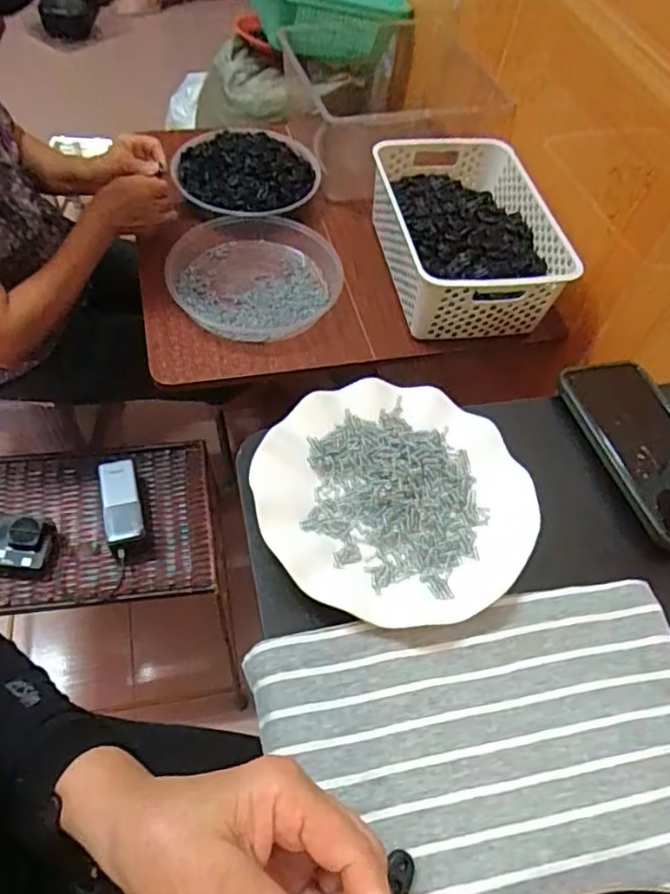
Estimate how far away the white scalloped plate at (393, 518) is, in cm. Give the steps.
Edge pixels: (254, 504), (539, 504)
True size ~ 19.4 cm
Size in the image = 539 - 254 = 285 px
Focal length ~ 610 px
Depth = focal length * true size / size in the image = 610 * 19.4 / 285 = 41.5 cm
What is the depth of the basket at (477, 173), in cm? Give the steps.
Edge pixels: (378, 242), (570, 242)
True size ~ 26.7 cm
Size in the image = 570 - 378 = 192 px
Depth = focal length * true size / size in the image = 610 * 26.7 / 192 = 84.8 cm
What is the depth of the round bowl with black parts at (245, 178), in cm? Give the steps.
Edge pixels: (170, 173), (320, 170)
True size ~ 23.2 cm
Size in the image = sqrt((320 - 170)**2 + (173 - 170)**2) = 150 px
Depth = focal length * true size / size in the image = 610 * 23.2 / 150 = 94.3 cm
